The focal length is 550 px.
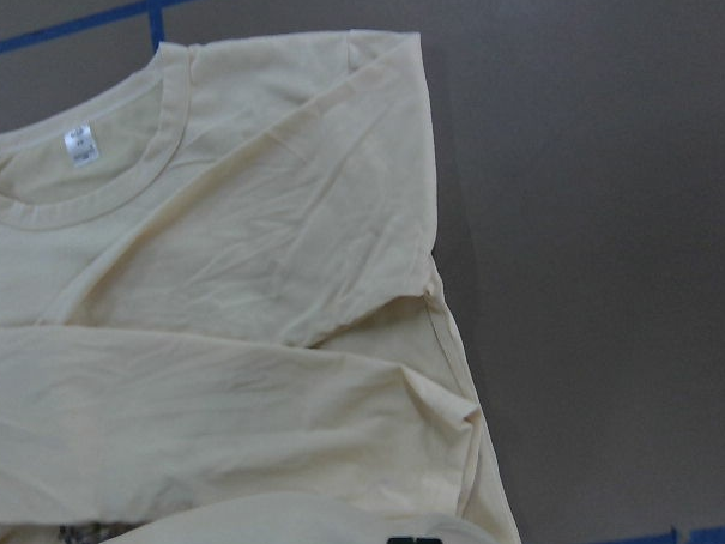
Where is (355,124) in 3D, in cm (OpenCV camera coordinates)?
(-0.5, -9.6, 35.8)

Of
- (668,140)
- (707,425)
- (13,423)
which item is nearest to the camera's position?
(707,425)

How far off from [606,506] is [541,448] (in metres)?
0.047

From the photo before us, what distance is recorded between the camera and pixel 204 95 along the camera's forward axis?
37.9 centimetres

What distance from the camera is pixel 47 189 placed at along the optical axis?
0.388 metres

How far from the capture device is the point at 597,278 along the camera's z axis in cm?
33.0

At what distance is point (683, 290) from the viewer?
321 millimetres

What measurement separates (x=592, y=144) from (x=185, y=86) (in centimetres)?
27.0

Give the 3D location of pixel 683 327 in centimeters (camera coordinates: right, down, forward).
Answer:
(18.6, 3.2, 31.9)

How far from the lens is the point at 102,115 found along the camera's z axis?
38.8cm

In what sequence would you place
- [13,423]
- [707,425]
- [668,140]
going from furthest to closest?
[13,423], [668,140], [707,425]

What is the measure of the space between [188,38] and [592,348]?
337mm

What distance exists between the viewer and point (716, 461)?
1.012 feet

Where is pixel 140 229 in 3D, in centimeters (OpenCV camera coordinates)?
(-14.7, -2.8, 37.0)

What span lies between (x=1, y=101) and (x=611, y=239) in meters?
0.434

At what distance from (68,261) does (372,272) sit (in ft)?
0.685

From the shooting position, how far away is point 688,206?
0.326m

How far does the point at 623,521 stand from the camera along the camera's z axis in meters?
0.312

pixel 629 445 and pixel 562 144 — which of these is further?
pixel 562 144

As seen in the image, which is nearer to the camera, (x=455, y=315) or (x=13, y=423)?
(x=455, y=315)

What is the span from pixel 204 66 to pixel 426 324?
0.762ft

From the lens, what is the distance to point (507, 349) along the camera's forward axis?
0.334 metres
